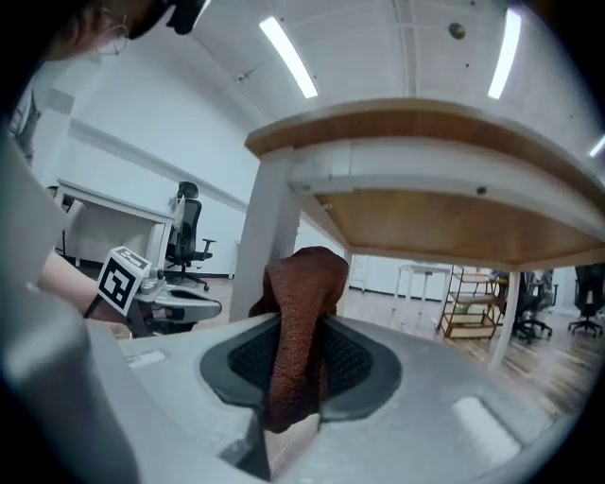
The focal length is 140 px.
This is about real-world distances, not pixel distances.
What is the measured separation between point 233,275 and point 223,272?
8.19 inches

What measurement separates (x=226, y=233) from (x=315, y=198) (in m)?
2.54

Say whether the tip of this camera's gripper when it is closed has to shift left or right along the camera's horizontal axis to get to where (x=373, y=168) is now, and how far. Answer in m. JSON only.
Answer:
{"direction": "right", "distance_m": 0.072}

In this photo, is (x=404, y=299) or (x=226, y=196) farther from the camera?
(x=404, y=299)

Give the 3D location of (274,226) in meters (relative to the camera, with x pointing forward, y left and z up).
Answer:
(0.145, 0.031, 0.017)

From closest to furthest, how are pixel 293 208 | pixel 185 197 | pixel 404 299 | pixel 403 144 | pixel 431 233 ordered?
pixel 403 144 < pixel 293 208 < pixel 431 233 < pixel 185 197 < pixel 404 299

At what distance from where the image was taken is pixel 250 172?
257.4cm

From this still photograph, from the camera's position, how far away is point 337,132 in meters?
0.12

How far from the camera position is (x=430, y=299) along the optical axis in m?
2.91

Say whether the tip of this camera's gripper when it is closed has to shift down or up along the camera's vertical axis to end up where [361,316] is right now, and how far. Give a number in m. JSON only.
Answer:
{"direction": "down", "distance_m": 0.889}

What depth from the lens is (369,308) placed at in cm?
204.4

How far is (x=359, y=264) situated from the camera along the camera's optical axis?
3.86m

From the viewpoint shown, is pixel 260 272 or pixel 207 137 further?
pixel 207 137

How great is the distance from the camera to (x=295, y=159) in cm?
15.3

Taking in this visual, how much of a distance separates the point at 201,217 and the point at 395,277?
4527 millimetres

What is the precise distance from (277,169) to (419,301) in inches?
166.84

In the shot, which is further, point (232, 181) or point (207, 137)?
point (232, 181)

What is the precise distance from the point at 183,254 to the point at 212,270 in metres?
1.05

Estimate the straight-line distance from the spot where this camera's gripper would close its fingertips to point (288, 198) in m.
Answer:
0.12

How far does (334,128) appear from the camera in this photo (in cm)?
11.9

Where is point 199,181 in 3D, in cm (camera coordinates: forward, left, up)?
(177.5, 158.4, 94.2)

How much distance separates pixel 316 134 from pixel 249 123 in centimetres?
338.3

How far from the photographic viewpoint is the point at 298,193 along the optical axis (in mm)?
170

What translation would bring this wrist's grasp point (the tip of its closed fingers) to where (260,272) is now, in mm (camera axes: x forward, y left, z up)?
(33, 38, 23)

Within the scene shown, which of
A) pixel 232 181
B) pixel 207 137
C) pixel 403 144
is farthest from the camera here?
pixel 232 181

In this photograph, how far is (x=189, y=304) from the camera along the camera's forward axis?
0.561 feet

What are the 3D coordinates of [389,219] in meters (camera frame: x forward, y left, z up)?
(0.325, -0.216, 0.059)
